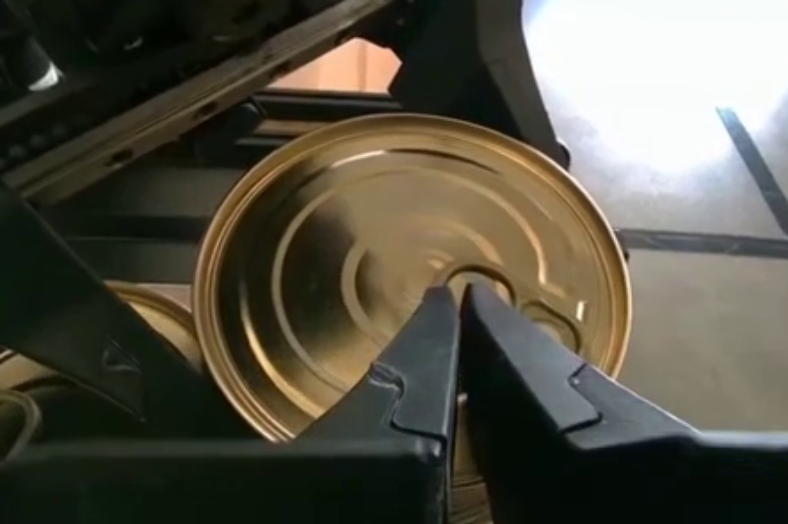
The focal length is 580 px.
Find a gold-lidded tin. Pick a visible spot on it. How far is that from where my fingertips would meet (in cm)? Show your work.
Where the fingertips would meet: at (474, 325), depth ≈ 10.9 cm
Gold-lidded tin: at (402, 203), depth ≈ 13.2 cm
Ahead = object depth - fingertip depth = 13.2 - 10.9 = 2.3 cm
Right of the fingertips ≈ -1.4 cm
Down from the fingertips ≈ -2.4 cm
Distance = √(ahead² + right² + down²) = √(2.3² + (-1.4)² + (-2.4)²) = 3.6 cm
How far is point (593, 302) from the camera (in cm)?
13.0
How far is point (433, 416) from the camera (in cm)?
6.2
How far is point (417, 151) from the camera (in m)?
0.137
